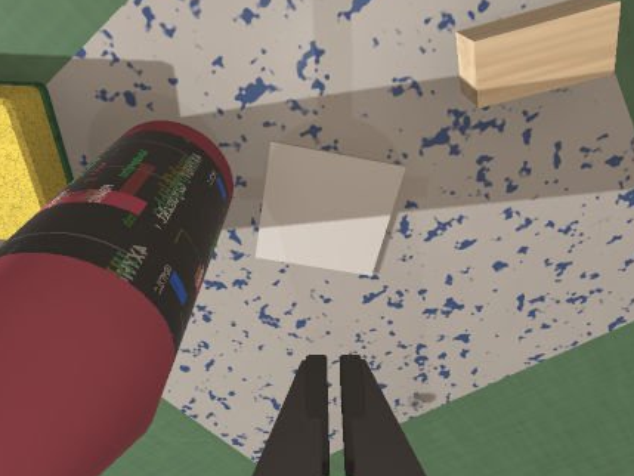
In camera coordinates, the bottle at (36, 376) has a depth of 97 millimetres.
The range from the camera to the tile at (325, 207) is 241 millimetres.
Of the block at (538, 51) and the spot at pixel (11, 212), the one sitting further away is the spot at pixel (11, 212).
Going straight from the nut at (414, 401) to the spot at pixel (79, 297) covers 261 millimetres.
Straight-line distance, the tile at (325, 207) to the bottle at (36, 376): 164 millimetres.
The z-distance from the camera to the nut at (414, 401) is 315 millimetres.
The distance of the spot at pixel (40, 46) from the block at (538, 51) is about 207 millimetres.
The depth offset of the spot at pixel (5, 194) relative to the spot at pixel (79, 297) is 95 millimetres.
